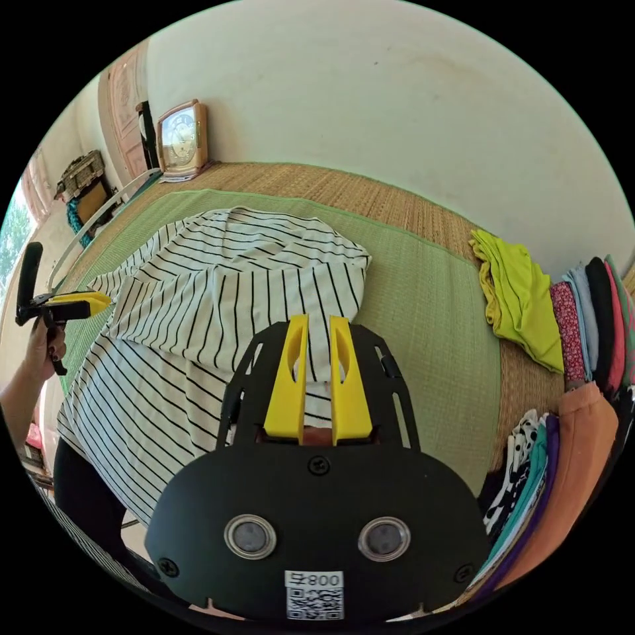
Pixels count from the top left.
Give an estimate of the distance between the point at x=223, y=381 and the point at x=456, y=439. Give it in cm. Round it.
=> 33 cm
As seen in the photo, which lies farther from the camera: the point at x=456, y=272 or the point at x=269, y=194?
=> the point at x=269, y=194
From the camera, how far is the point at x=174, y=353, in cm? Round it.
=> 21 cm
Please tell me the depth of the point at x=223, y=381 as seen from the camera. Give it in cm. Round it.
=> 21 cm
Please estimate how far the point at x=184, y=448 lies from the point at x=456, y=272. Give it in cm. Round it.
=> 56 cm
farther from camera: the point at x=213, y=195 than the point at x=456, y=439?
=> yes
